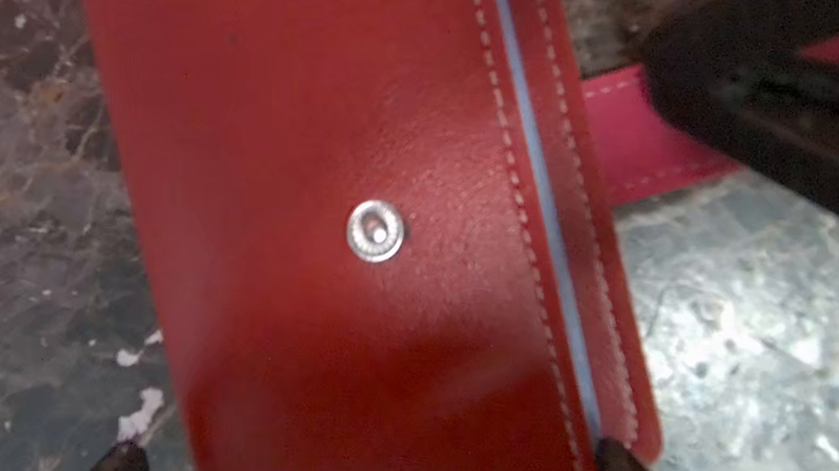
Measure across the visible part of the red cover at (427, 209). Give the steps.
Physical size ≈ 7.8 cm
Endpoints: (150, 276), (598, 169)
Size in the image = sqrt((598 - 150)^2 + (276 - 169)^2) = 461 px
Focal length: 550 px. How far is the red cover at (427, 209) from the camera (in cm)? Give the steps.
Distance = focal length * physical size / size in the image = 550 * 7.8 / 461 = 9.3 cm
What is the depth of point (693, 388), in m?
0.099
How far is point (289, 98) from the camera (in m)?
0.086
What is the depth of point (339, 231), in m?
0.087
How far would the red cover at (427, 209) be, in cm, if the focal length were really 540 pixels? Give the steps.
Distance = focal length * physical size / size in the image = 540 * 7.8 / 461 = 9.1 cm
